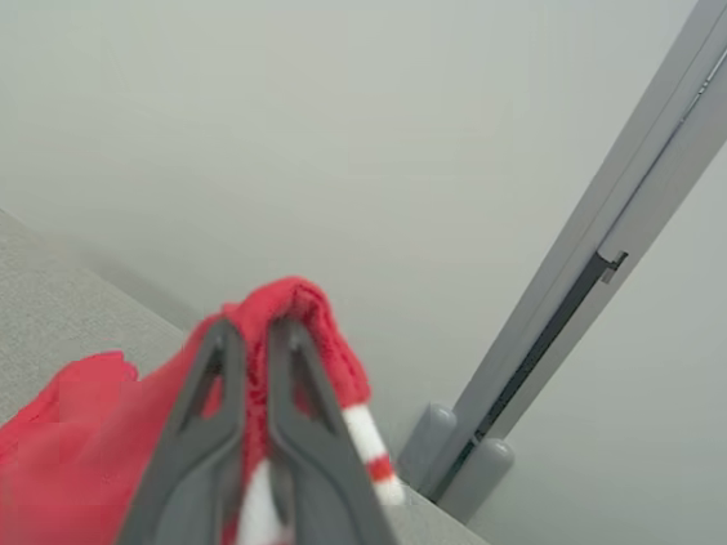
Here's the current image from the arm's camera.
**Question:** Let me know the depth of the surface at (396, 93). In centimetres, please.
**Answer:** 64.2

**Question:** Which sits further from the lens, the surface at (43, 389) or the surface at (598, 499)?
**Answer:** surface at (598, 499)

**Question:** Checking: how far is the surface at (416, 326) from the surface at (396, 93)? In centimetres, please.
**Answer:** 25.4

